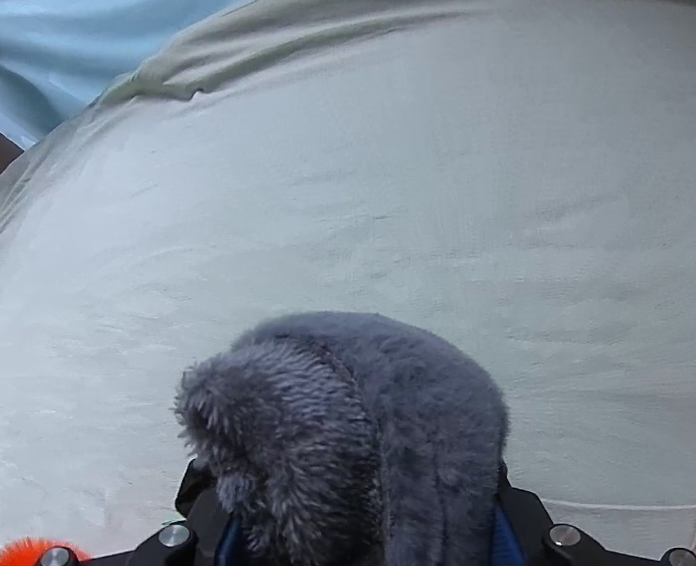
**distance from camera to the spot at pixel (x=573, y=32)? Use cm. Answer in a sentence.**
The range from the camera to the spot at pixel (x=573, y=32) is 21.5 cm.

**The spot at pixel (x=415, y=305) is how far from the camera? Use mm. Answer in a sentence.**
From the lens, the spot at pixel (x=415, y=305) is about 163 mm away.

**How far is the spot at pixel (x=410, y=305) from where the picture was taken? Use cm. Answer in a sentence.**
In camera coordinates, the spot at pixel (x=410, y=305) has a depth of 16.4 cm.

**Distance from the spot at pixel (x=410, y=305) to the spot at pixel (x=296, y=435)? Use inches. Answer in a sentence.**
The 3D distance between the spot at pixel (x=296, y=435) and the spot at pixel (x=410, y=305) comes to 3.9 in.

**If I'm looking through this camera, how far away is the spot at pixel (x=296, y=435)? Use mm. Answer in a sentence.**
The spot at pixel (x=296, y=435) is at a depth of 73 mm.

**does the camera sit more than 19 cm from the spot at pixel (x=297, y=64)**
Yep

